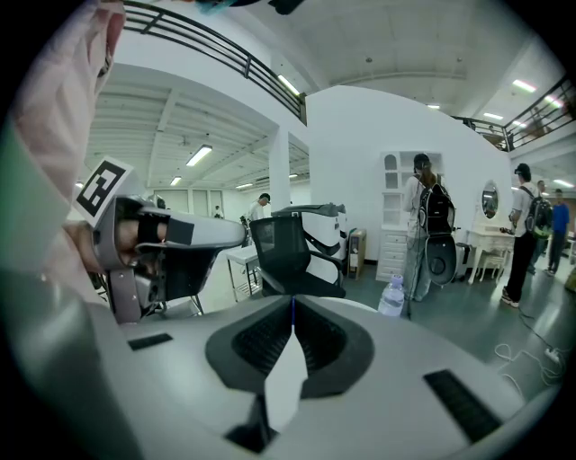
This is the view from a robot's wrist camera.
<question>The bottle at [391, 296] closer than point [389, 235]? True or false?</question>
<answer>true</answer>
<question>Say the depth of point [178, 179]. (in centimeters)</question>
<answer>332.2 centimeters</answer>
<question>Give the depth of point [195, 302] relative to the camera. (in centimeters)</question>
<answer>115.6 centimeters</answer>
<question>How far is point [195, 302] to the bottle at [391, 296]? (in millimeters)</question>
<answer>1688 millimeters</answer>
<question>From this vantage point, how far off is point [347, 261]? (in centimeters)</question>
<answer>190.3 centimeters</answer>
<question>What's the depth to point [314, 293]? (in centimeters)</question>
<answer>90.8 centimeters</answer>
